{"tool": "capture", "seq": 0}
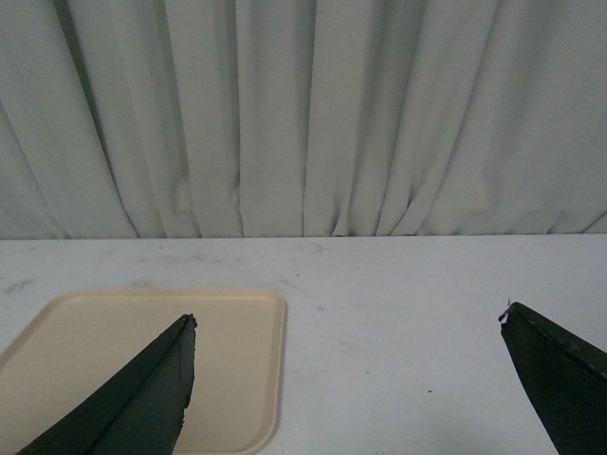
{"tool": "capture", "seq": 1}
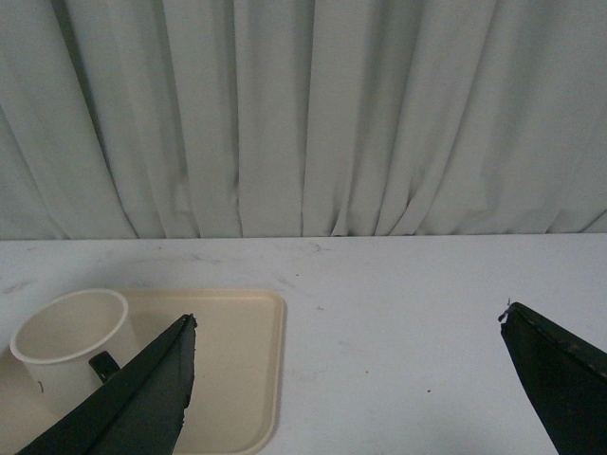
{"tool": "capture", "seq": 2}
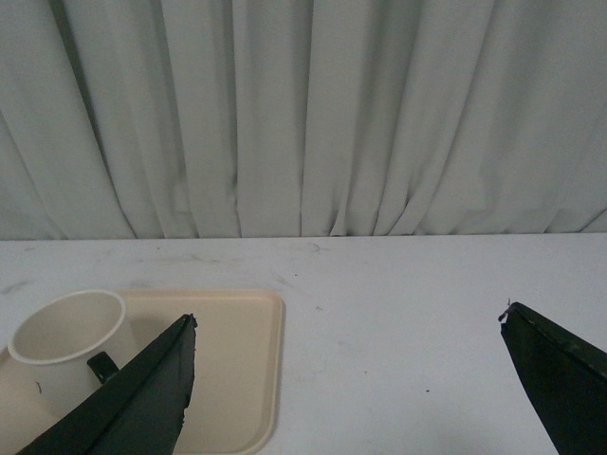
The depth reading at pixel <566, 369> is 7.8 centimeters.
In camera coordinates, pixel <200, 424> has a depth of 35.0 centimeters.
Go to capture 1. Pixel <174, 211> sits 60.6 centimeters from the camera.
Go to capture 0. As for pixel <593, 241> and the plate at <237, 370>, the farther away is pixel <593, 241>.
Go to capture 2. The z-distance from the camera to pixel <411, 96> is 48.4 centimeters.
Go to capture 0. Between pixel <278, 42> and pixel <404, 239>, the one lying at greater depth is pixel <404, 239>.
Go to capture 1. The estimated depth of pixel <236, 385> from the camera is 38.8 centimeters.
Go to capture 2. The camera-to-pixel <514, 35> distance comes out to 45.7 centimeters.
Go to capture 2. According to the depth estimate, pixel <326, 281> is 54.5 centimeters from the camera.
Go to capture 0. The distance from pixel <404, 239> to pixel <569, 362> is 57.7 centimeters.
